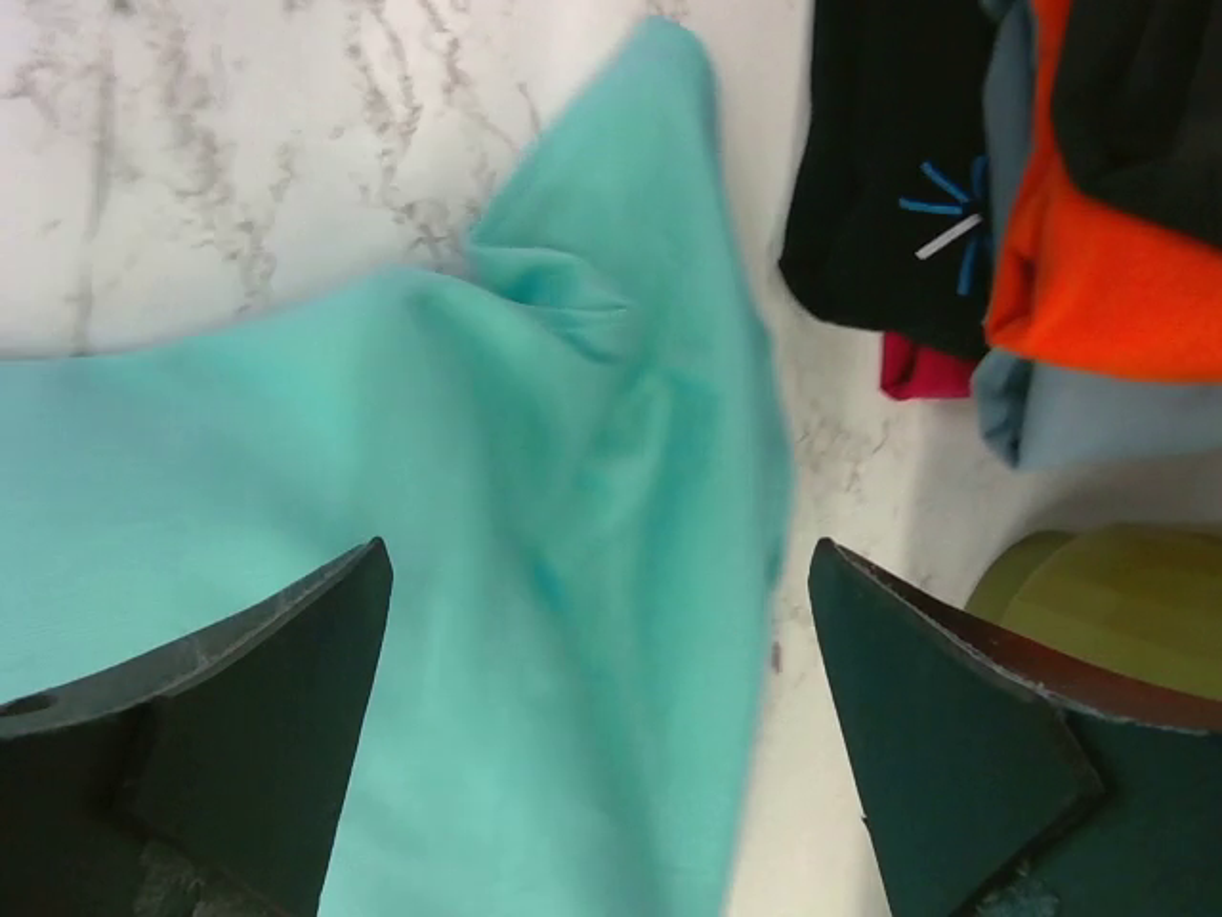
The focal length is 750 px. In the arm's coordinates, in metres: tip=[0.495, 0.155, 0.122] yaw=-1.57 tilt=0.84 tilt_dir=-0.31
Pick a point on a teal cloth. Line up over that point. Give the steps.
Teal cloth: at (554, 430)
Going straight down, the gripper lands at: (505, 504)
Offset right in the picture ≈ 0.016 m
Offset up in the picture ≈ 0.023 m
Picture right, in the arm's axes = (cos(yaw), sin(yaw)) = (cos(-1.57), sin(-1.57)) = (0.001, -1.000)
Picture up, in the arm's axes = (-sin(yaw), cos(yaw)) = (1.000, 0.001)
Move = offset right × picture right + offset up × picture up = 0.016 × (0.001, -1.000) + 0.023 × (1.000, 0.001) = (0.023, -0.016) m
New position = tip + move = (0.495, 0.155) + (0.023, -0.016) = (0.518, 0.139) m
Distance to move = √(0.023² + (-0.016)²) = 0.028 m
Lined up to begin with (within 0.02 m)? 0.028 ≥ 0.02, so no
